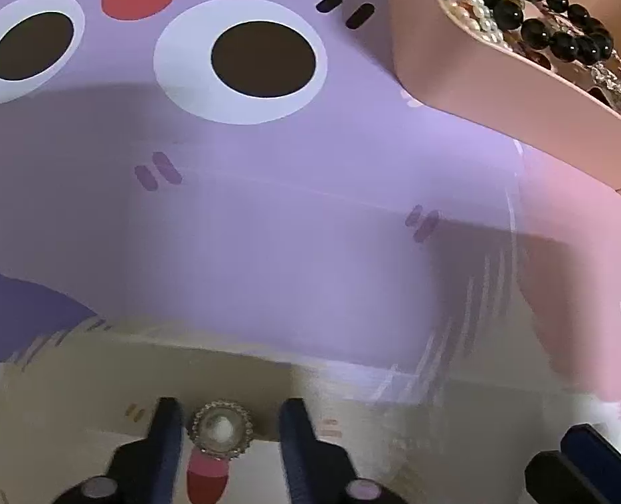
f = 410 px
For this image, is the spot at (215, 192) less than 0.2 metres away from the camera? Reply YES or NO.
YES

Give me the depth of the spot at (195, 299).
Its depth is about 0.124 metres.

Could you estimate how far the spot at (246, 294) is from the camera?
Roughly 0.128 metres from the viewpoint.

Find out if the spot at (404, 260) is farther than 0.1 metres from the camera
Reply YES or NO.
YES

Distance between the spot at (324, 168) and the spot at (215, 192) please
Roughly 0.038 metres.

